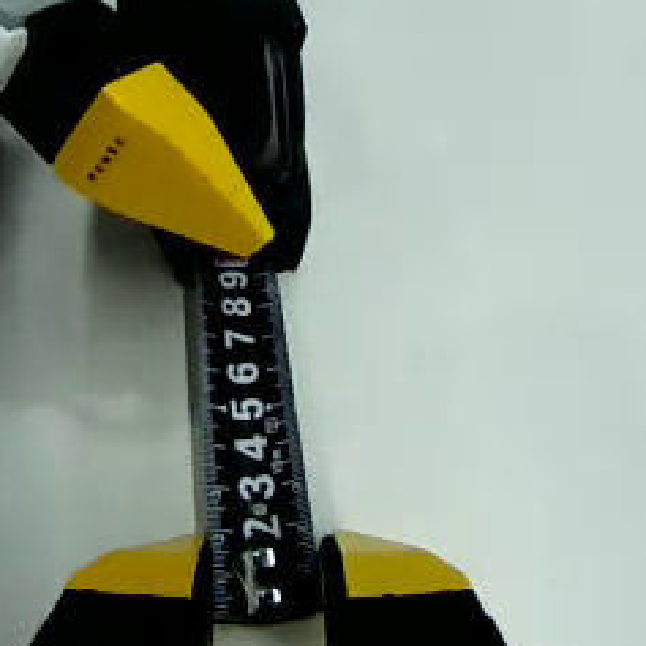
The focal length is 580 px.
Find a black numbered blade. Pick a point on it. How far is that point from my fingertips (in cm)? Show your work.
Where the fingertips would meet: at (266, 527), depth ≈ 12.5 cm
Black numbered blade: at (243, 402), depth ≈ 13.2 cm
Ahead = object depth - fingertip depth = 13.2 - 12.5 = 0.7 cm
Right of the fingertips ≈ -0.5 cm
Down from the fingertips ≈ -3.0 cm
Straight-line distance = √(ahead² + right² + down²) = √(0.7² + (-0.5)² + (-3.0)²) = 3.1 cm
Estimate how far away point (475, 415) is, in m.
0.141
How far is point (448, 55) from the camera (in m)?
0.232
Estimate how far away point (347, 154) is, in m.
0.199
